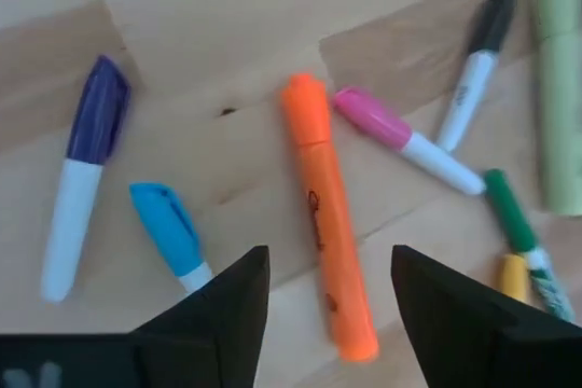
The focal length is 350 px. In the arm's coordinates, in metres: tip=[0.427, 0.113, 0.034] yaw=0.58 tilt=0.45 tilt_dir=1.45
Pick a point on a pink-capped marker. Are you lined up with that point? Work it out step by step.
Pink-capped marker: at (382, 120)
Spot straight below the gripper: (290, 236)
Gap right in the picture: about 0.039 m
Gap up in the picture: about 0.050 m
Picture right, in the arm's axes = (cos(yaw), sin(yaw)) = (cos(0.58), sin(0.58)) = (0.836, 0.548)
Picture up, in the arm's axes = (-sin(yaw), cos(yaw)) = (-0.548, 0.836)
Move = gap right * picture right + gap up * picture up = 0.039 * (0.836, 0.548) + 0.050 * (-0.548, 0.836) = (0.005, 0.063) m
New position = tip + move = (0.427, 0.113) + (0.005, 0.063) = (0.432, 0.176) m
Distance to move = sqrt(0.005^2 + 0.063^2) = 0.063 m
Lined up (within 0.02 m)? 0.063 >= 0.02, so no
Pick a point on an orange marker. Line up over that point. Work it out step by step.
Orange marker: at (326, 257)
Spot straight below the gripper: (290, 236)
Gap right in the picture: about 0.012 m
Gap up in the picture: about -0.008 m
Picture right, in the arm's axes = (cos(yaw), sin(yaw)) = (cos(0.58), sin(0.58)) = (0.836, 0.548)
Picture up, in the arm's axes = (-sin(yaw), cos(yaw)) = (-0.548, 0.836)
Move = gap right * picture right + gap up * picture up = 0.012 * (0.836, 0.548) + (-0.008) * (-0.548, 0.836) = (0.014, 0.000) m
New position = tip + move = (0.427, 0.113) + (0.014, 0.000) = (0.441, 0.113) m
Distance to move = sqrt(0.014^2 + 0.000^2) = 0.014 m
Lined up already (within 0.02 m)? 0.014 < 0.02, so yes
